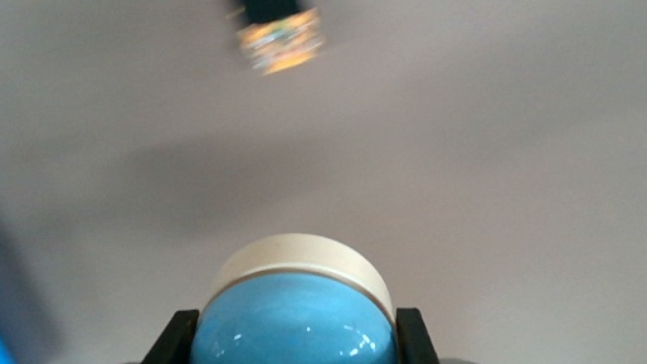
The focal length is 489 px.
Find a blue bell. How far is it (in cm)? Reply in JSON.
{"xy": [294, 351], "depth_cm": 12.1}
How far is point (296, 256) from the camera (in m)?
0.138
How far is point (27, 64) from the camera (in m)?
0.252
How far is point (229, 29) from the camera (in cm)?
25.5
